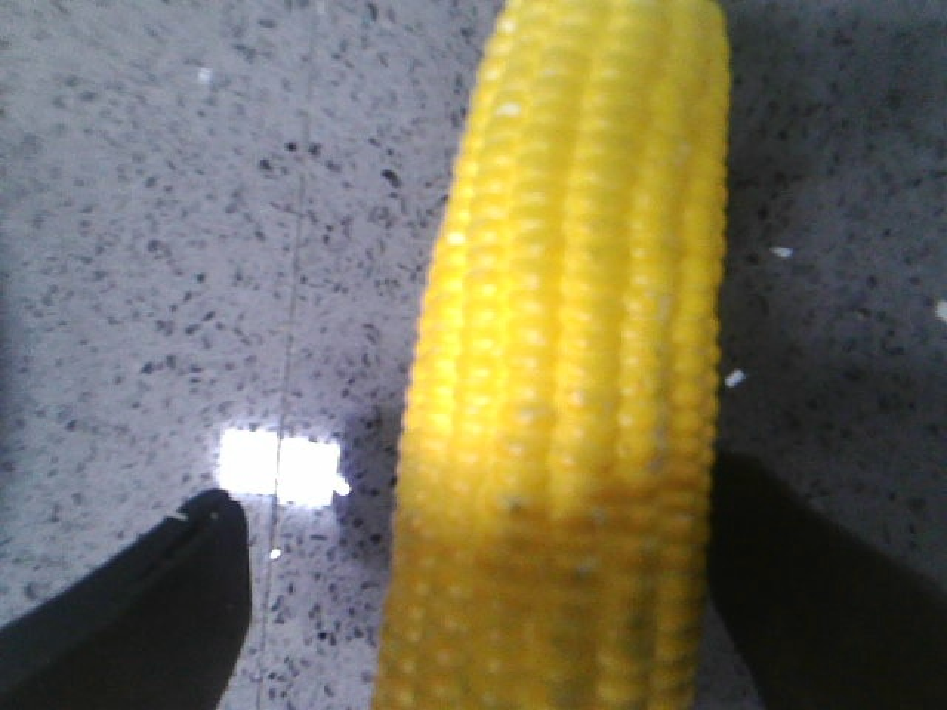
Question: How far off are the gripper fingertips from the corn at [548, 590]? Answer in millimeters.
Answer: 24

